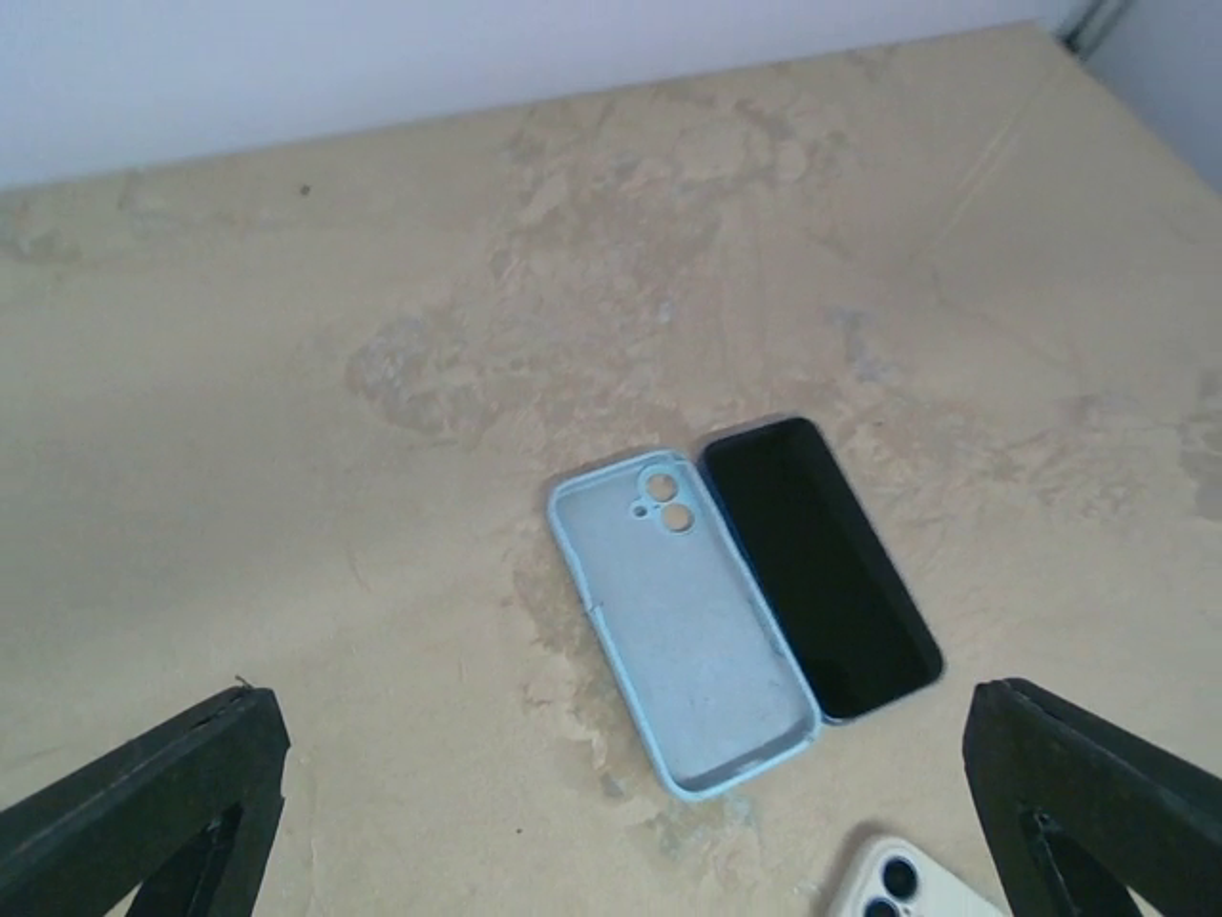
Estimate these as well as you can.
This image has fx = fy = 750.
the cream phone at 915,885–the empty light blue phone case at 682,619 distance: 14.5 centimetres
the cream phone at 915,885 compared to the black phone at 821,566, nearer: the cream phone
